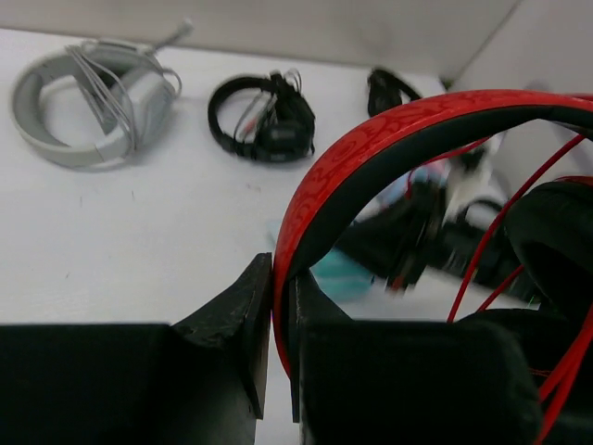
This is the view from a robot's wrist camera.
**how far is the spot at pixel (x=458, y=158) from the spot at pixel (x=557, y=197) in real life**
0.158 metres

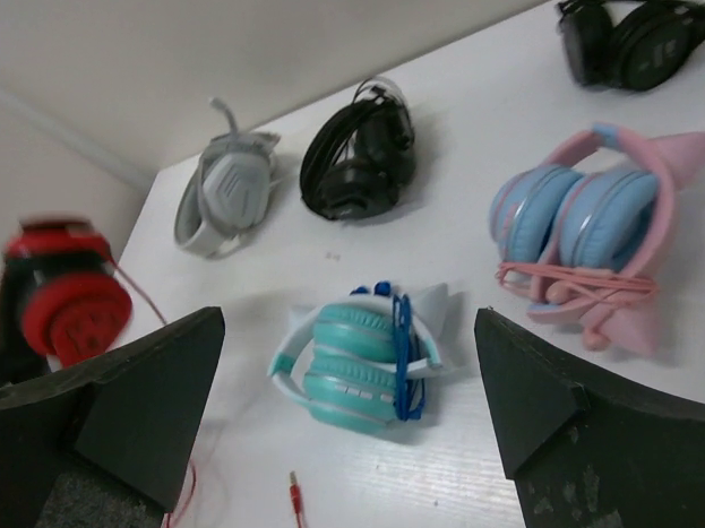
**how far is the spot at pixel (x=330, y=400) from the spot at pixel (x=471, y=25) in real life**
0.507 metres

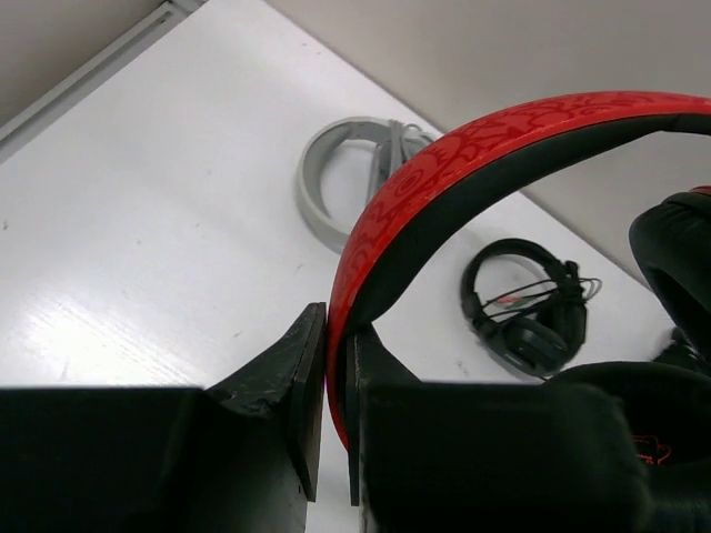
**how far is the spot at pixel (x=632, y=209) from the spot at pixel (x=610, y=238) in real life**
0.071 metres

